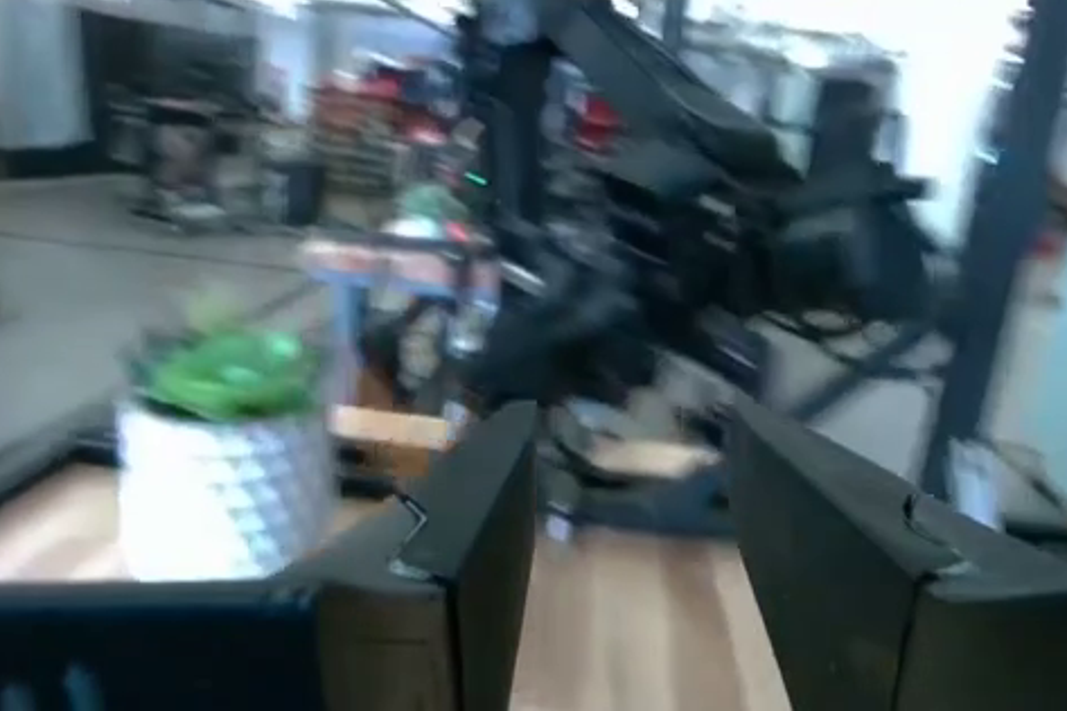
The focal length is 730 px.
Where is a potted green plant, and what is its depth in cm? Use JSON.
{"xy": [228, 486], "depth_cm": 45.1}
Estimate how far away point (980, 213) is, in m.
0.543
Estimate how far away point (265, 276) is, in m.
4.475
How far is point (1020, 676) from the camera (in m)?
0.049
